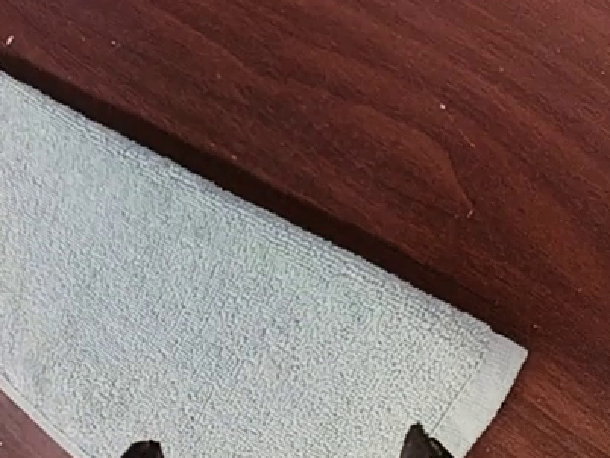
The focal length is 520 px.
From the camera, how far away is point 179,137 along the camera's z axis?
19.3cm

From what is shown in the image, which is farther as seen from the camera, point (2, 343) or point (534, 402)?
point (2, 343)

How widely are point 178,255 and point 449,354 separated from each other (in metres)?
0.100

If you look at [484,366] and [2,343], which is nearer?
[484,366]

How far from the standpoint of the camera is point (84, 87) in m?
0.207

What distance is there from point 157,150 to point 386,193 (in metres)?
0.091

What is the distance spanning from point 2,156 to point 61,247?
0.057 m

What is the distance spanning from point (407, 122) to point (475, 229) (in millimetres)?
43

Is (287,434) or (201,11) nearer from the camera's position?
(287,434)

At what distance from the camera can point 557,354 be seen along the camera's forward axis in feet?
0.505

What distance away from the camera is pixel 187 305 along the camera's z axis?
18.3 cm

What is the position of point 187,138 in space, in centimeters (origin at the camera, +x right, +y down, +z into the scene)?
(-4.5, -3.4, 19.2)

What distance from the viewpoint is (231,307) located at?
178 millimetres

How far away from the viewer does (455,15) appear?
6.65 inches

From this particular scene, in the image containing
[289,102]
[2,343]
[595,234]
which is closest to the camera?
[595,234]

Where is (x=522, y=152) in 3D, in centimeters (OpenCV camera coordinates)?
(7.3, -2.5, 16.1)

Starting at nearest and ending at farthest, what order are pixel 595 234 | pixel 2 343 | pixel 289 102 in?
pixel 595 234 < pixel 289 102 < pixel 2 343

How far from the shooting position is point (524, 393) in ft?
0.511

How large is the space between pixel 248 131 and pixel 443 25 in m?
0.082

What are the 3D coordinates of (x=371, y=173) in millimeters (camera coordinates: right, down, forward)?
(22, -19, 174)

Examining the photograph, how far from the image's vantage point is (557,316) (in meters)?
0.155

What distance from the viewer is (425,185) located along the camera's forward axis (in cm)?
16.9

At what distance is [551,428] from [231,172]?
146 mm
